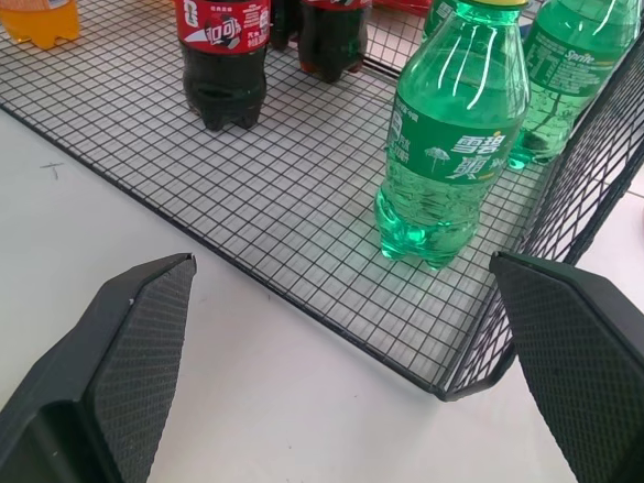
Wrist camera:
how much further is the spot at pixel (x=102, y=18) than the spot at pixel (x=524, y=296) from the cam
around 33.7 cm
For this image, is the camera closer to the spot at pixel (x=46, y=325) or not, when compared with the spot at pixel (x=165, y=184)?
yes
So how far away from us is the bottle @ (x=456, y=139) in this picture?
around 19.8 cm
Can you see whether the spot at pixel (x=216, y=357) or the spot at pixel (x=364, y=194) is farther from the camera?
the spot at pixel (x=364, y=194)
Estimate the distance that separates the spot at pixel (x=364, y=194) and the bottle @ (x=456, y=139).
around 12.6 cm
